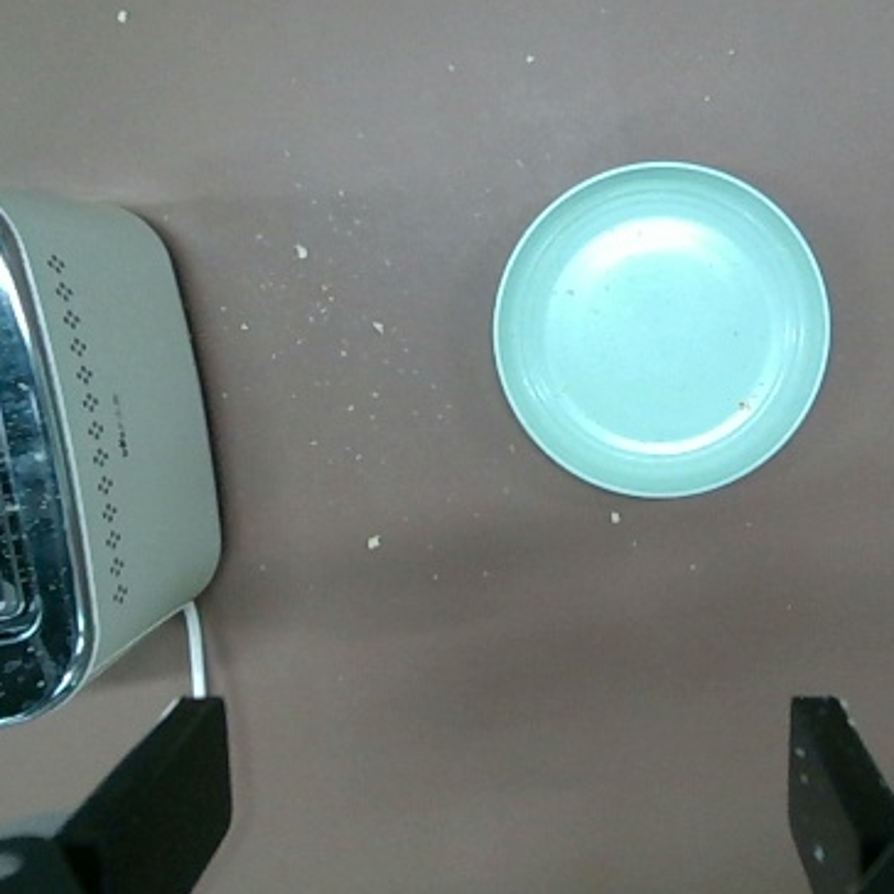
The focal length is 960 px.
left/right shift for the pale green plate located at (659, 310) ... Right 6.2 centimetres.
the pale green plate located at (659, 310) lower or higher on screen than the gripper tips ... Higher.
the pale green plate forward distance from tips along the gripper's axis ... 41.8 centimetres.
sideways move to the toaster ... Left 23.6 centimetres.
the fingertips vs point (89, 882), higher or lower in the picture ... Higher.
